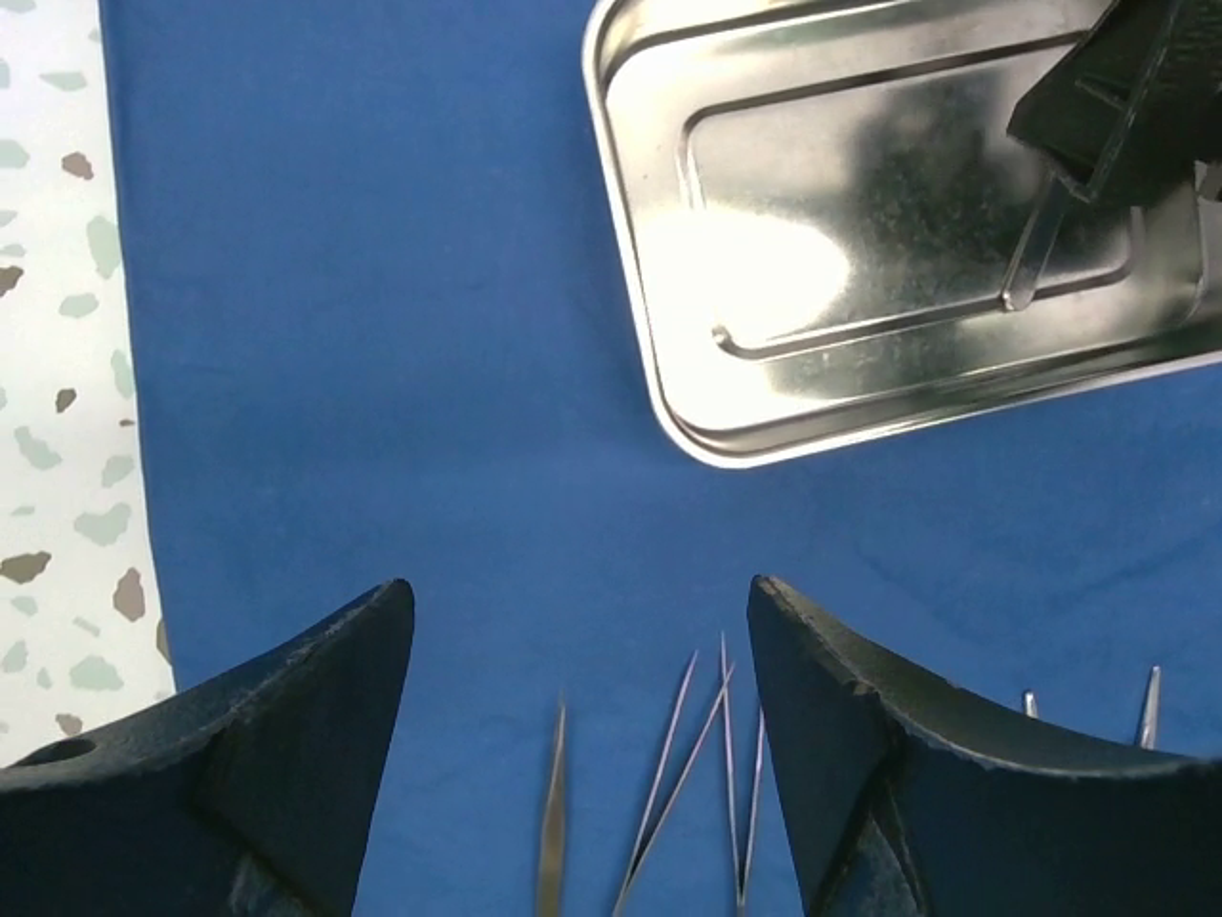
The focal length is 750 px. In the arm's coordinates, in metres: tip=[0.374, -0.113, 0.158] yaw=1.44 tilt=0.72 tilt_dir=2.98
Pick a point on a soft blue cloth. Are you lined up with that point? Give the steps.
Soft blue cloth: pixel (388, 367)
Spot straight below the gripper: (583, 484)
Gap right in the picture ≈ -0.073 m
Gap up in the picture ≈ 0.044 m
Picture right, in the arm's axes = (cos(yaw), sin(yaw)) = (cos(1.44), sin(1.44)) = (0.130, 0.991)
Picture up, in the arm's axes = (-sin(yaw), cos(yaw)) = (-0.991, 0.130)
Move = gap right × picture right + gap up × picture up = -0.073 × (0.130, 0.991) + 0.044 × (-0.991, 0.130) = (-0.053, -0.067) m
New position = tip + move = (0.374, -0.113) + (-0.053, -0.067) = (0.321, -0.180) m
Distance to move = √((-0.053)² + (-0.067)²) = 0.085 m
Lined up (within 0.02 m)? 0.085 ≥ 0.02, so no
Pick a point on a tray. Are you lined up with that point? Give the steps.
Tray: pixel (821, 186)
Spot straight below the gripper: (583, 484)
Gap right in the picture ≈ 0.089 m
Gap up in the picture ≈ 0.114 m
Picture right, in the arm's axes = (cos(yaw), sin(yaw)) = (cos(1.44), sin(1.44)) = (0.130, 0.991)
Picture up, in the arm's axes = (-sin(yaw), cos(yaw)) = (-0.991, 0.130)
Move = gap right × picture right + gap up × picture up = 0.089 × (0.130, 0.991) + 0.114 × (-0.991, 0.130) = (-0.101, 0.103) m
New position = tip + move = (0.374, -0.113) + (-0.101, 0.103) = (0.273, -0.010) m
Distance to move = √((-0.101)² + 0.103²) = 0.144 m
Lined up (within 0.02 m)? 0.144 ≥ 0.02, so no
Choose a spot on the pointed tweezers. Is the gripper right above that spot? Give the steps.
Pointed tweezers: pixel (554, 812)
Spot straight below the gripper: (583, 484)
Gap right in the picture ≈ -0.011 m
Gap up in the picture ≈ -0.136 m
Picture right, in the arm's axes = (cos(yaw), sin(yaw)) = (cos(1.44), sin(1.44)) = (0.130, 0.991)
Picture up, in the arm's axes = (-sin(yaw), cos(yaw)) = (-0.991, 0.130)
Move = gap right × picture right + gap up × picture up = -0.011 × (0.130, 0.991) + (-0.136) × (-0.991, 0.130) = (0.133, -0.029) m
New position = tip + move = (0.374, -0.113) + (0.133, -0.029) = (0.507, -0.142) m
Distance to move = √(0.133² + (-0.029)²) = 0.136 m
Lined up (within 0.02 m)? 0.136 ≥ 0.02, so no
